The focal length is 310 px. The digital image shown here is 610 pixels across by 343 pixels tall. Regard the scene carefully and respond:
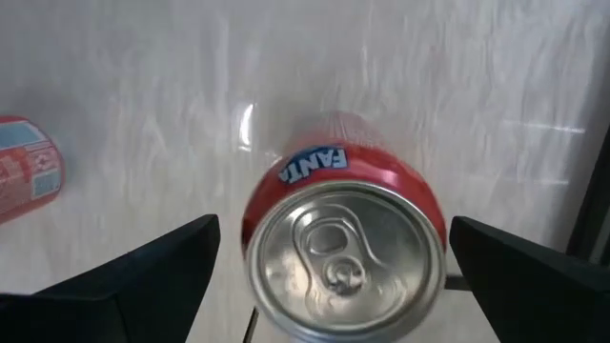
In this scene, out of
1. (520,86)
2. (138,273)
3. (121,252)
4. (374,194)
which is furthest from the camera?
(121,252)

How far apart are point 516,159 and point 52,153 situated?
1.025 feet

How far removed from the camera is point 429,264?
9.2 centimetres

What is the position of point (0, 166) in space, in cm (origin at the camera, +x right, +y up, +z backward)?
(-17.0, 0.5, -16.9)

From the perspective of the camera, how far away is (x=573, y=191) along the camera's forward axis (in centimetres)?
21.3

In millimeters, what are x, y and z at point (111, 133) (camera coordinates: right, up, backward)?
(-136, 28, -212)

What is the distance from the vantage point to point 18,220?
0.235 metres

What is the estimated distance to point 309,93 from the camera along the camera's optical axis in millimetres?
202

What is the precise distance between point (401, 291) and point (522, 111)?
0.174 meters

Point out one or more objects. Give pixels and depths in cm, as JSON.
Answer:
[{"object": "red Fanta can", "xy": [343, 249], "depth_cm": 9.3}]

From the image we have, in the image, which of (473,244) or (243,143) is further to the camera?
(243,143)

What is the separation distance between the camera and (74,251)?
24.0 cm

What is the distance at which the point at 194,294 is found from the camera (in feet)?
0.288

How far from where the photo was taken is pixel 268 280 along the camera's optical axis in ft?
0.326

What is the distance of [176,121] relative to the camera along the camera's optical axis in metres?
0.209

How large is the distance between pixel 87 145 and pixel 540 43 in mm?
305

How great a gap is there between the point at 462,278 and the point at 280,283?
7.63 inches

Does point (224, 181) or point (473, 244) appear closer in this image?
point (473, 244)
